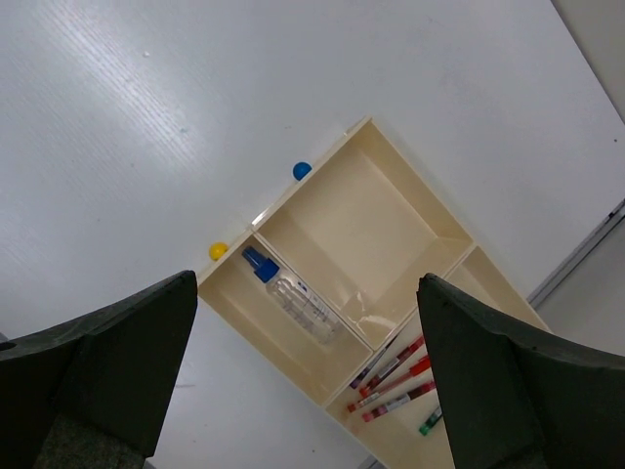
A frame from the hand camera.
Comparing the spot at pixel (x=570, y=315) with the spot at pixel (x=71, y=100), the nearer to the camera is the spot at pixel (x=71, y=100).
The real-world distance between the spot at pixel (x=20, y=329) and the spot at pixel (x=474, y=314) is approximately 16.8 inches.
The spot at pixel (x=71, y=100) lies at a distance from the spot at pixel (x=450, y=154) of about 15.7 inches.
The real-world distance between the spot at pixel (x=53, y=331) and the spot at pixel (x=290, y=278) is approximately 12.8 inches.
